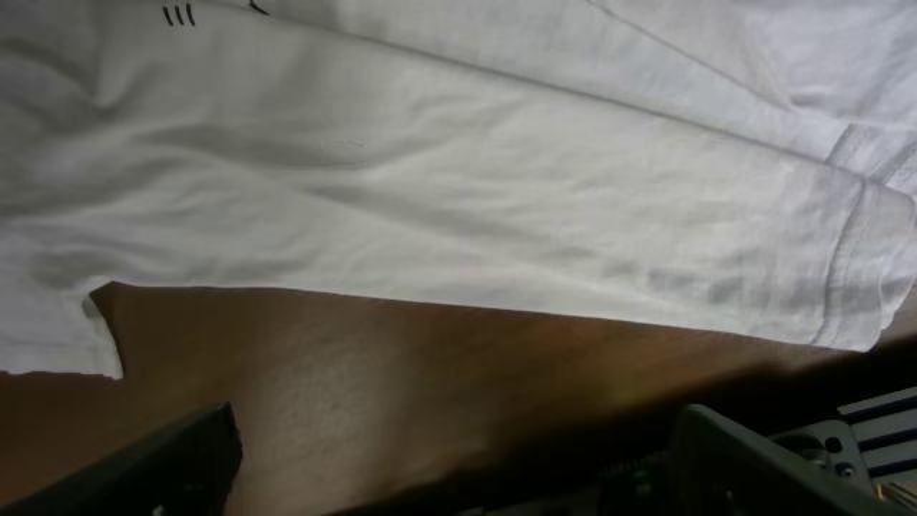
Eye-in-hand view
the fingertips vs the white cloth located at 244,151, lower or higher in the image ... lower
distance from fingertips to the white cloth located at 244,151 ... 19.4 centimeters
